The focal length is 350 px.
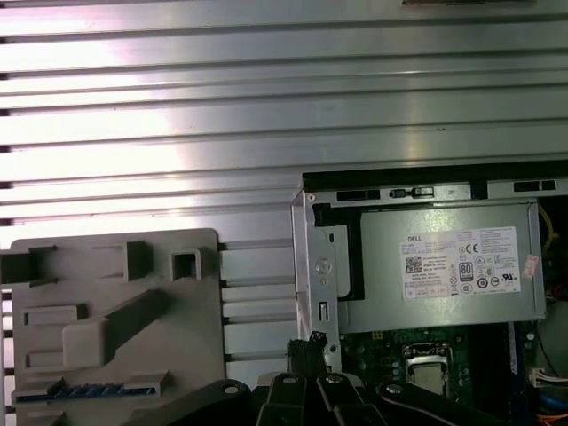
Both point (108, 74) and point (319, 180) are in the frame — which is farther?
point (108, 74)

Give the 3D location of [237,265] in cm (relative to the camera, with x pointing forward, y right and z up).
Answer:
(37.8, -4.9, -5.1)

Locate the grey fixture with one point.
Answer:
(106, 302)

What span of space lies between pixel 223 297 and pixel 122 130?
0.692ft

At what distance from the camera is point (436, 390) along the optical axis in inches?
14.13

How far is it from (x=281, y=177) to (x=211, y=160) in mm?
78

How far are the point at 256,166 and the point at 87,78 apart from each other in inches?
8.23

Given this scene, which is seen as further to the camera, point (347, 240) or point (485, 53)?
point (485, 53)

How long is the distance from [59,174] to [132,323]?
0.649 feet

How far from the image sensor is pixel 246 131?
1.253 feet

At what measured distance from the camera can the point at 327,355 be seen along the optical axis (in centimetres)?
20.8

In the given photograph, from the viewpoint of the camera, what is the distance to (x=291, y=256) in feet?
1.244

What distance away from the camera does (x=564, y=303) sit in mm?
384

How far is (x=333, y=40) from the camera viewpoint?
38.6cm

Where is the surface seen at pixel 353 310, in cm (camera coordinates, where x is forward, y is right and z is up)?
(22.2, 4.5, -5.8)

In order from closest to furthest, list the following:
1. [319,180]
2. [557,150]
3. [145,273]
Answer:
[319,180], [145,273], [557,150]

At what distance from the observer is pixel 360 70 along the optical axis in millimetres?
386

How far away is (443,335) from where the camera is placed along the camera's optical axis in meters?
0.365
